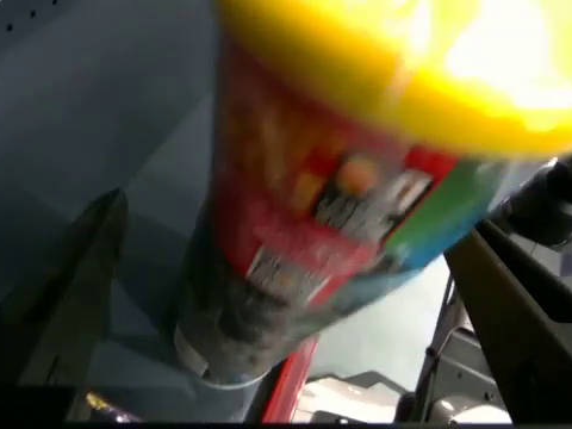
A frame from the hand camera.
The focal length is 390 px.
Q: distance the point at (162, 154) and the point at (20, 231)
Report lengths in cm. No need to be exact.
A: approx. 11 cm
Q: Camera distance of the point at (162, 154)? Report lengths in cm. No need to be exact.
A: approx. 28 cm
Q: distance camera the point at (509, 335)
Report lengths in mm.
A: approx. 95 mm
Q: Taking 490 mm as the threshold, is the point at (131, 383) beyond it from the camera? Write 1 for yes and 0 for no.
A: 0
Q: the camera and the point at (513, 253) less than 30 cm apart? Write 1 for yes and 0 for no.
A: 1
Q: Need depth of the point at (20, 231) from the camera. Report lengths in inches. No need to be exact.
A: approx. 9 in
